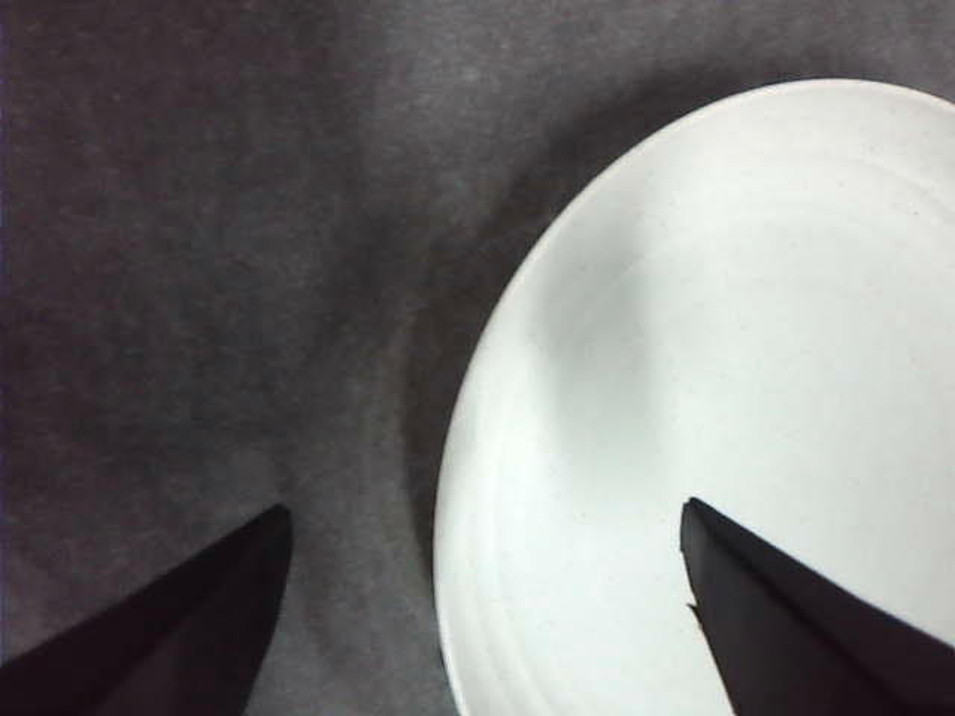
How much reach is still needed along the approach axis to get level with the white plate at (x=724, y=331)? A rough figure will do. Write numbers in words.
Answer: two inches
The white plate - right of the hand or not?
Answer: yes
